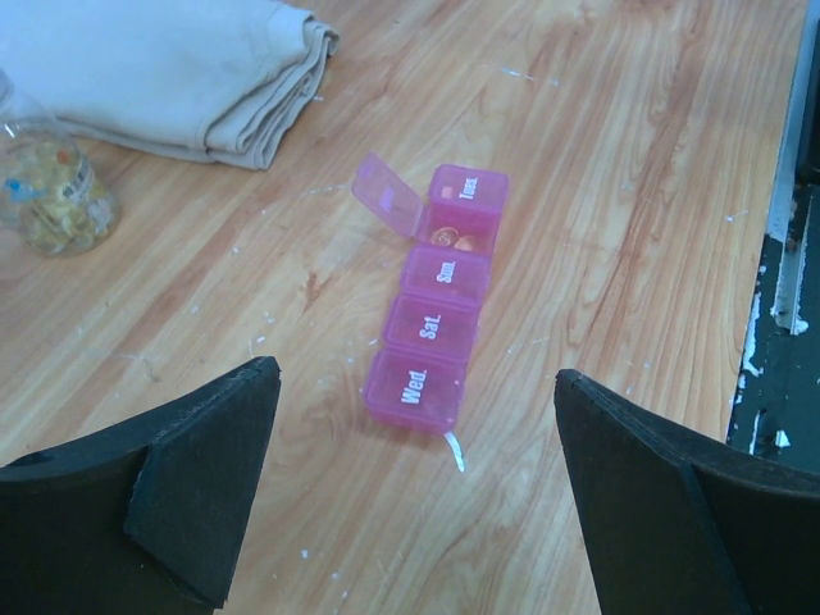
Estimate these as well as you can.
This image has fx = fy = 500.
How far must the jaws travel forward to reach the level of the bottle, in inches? 4.5 in
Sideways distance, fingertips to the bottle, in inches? left: 7.2 in
